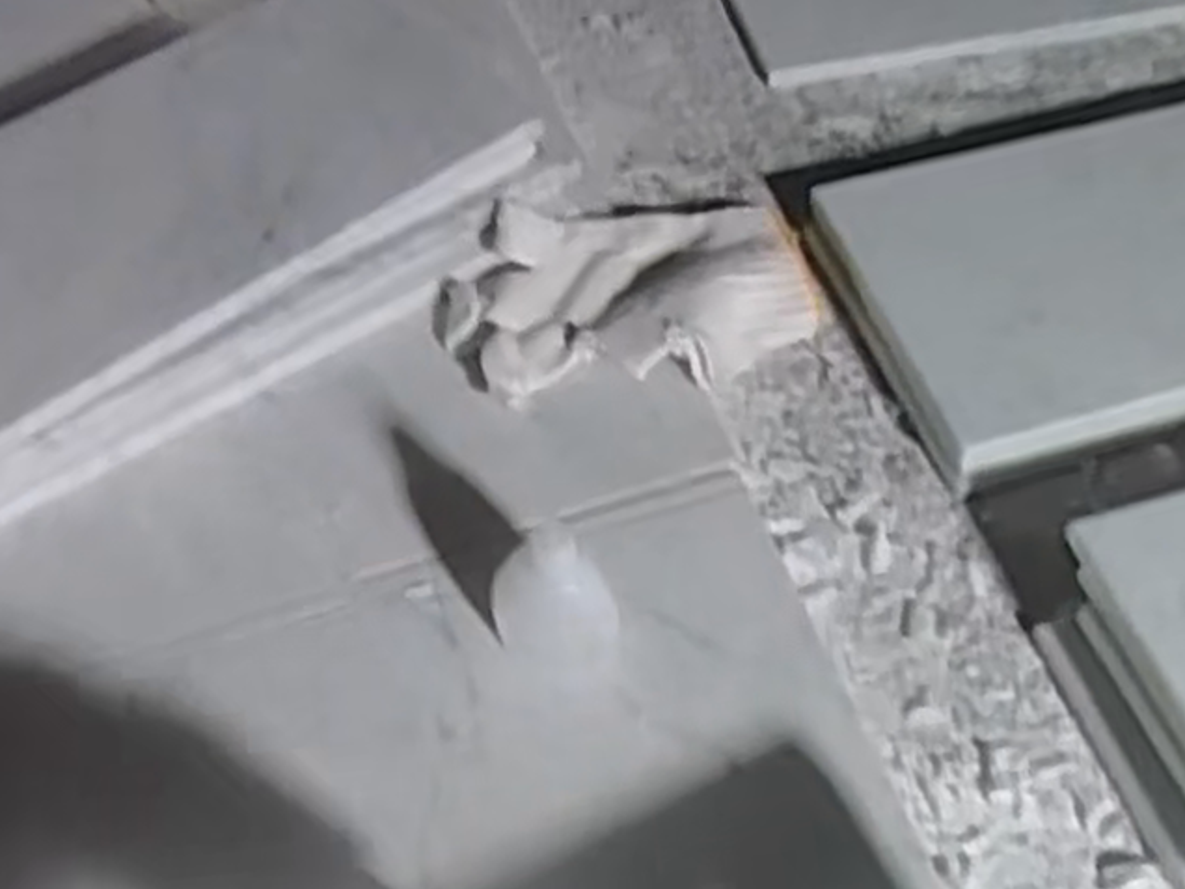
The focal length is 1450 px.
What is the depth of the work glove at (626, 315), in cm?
63.2
